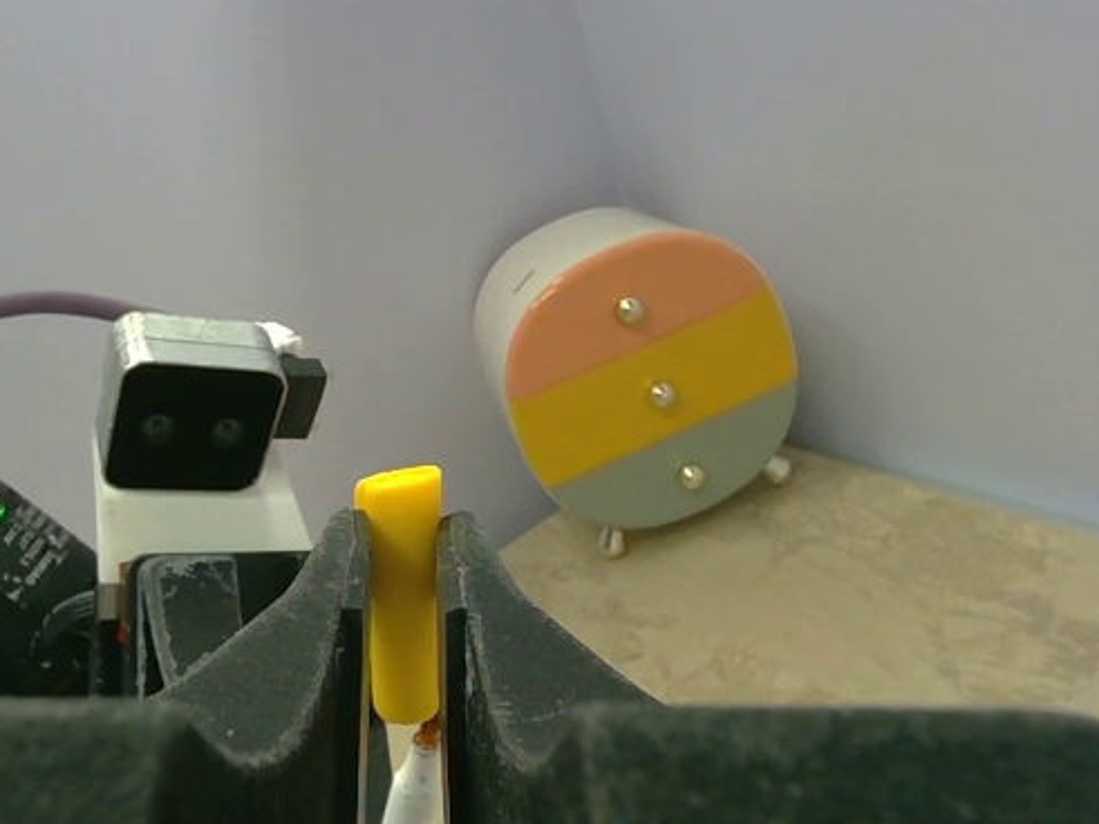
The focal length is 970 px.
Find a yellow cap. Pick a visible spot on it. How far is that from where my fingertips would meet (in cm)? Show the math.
Where the fingertips would meet: pixel (406, 533), depth ≈ 15.0 cm
Yellow cap: pixel (395, 495), depth ≈ 13.7 cm
Ahead = object depth - fingertip depth = 13.7 - 15.0 = -1.3 cm
Right of the fingertips ≈ -0.2 cm
Down from the fingertips ≈ -0.7 cm
Total distance = sqrt(ahead^2 + right^2 + down^2) = sqrt((-1.3)^2 + (-0.2)^2 + (-0.7)^2) = 1.5 cm
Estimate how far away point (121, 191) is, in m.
0.723
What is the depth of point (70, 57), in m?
0.686
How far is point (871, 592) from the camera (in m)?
0.686
